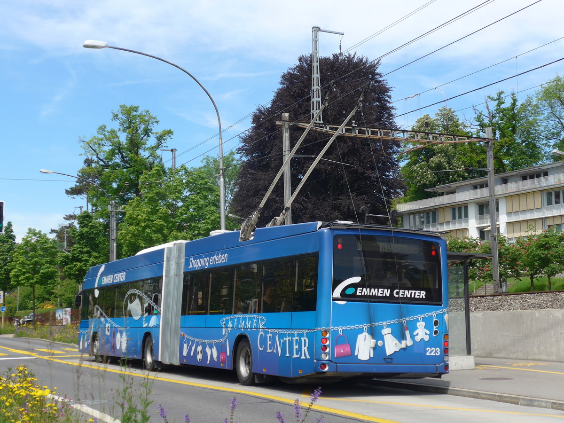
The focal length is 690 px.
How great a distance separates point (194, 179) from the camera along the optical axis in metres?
42.0

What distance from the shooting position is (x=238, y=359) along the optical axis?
14.2m

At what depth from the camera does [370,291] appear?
1186cm

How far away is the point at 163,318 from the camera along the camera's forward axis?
700 inches

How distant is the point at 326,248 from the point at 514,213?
54846 mm

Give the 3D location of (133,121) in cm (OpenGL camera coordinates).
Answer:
(-1142, 690, -5294)

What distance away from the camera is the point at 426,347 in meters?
12.2

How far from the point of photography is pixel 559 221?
58125 mm

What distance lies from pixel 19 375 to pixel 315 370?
182 inches

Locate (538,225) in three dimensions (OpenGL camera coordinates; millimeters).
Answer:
(22397, -1209, -59938)

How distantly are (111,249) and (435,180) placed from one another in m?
46.9

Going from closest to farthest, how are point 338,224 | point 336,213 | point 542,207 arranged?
point 338,224 → point 336,213 → point 542,207

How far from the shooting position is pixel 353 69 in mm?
39688

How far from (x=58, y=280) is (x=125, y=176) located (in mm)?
10046

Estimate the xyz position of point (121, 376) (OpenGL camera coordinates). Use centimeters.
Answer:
(-135, -138, -578)

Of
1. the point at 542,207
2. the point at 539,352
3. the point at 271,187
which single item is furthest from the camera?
the point at 542,207

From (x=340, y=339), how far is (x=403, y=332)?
4.14 ft

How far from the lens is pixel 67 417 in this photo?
700 cm

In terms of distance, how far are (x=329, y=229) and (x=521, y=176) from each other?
5792cm

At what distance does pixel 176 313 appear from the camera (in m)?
17.4

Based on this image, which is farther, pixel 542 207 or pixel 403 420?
pixel 542 207

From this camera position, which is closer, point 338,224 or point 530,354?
point 338,224

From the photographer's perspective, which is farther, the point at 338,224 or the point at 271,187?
the point at 271,187
